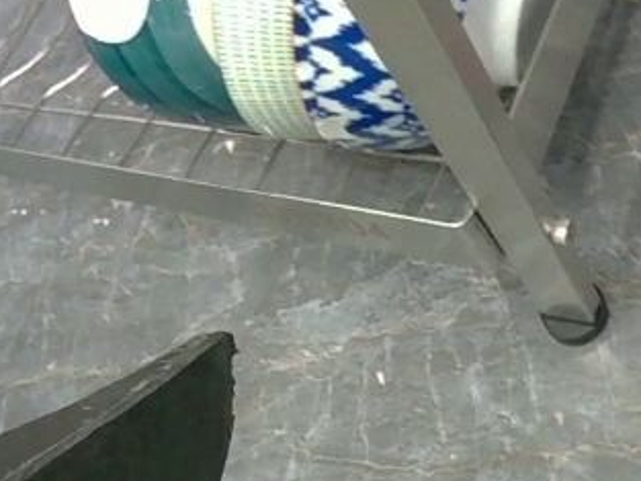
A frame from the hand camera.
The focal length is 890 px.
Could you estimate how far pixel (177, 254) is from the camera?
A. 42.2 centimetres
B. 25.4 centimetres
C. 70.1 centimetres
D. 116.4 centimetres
A
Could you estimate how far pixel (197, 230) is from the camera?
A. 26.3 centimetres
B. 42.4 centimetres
B
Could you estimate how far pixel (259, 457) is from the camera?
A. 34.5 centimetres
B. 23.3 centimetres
A
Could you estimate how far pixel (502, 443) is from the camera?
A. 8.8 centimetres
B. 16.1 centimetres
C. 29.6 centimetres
C
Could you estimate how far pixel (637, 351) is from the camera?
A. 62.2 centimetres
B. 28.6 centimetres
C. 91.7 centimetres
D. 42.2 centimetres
B
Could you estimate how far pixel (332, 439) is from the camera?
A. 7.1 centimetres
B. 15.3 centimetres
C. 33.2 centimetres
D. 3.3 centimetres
C
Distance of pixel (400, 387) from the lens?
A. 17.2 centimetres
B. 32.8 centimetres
B
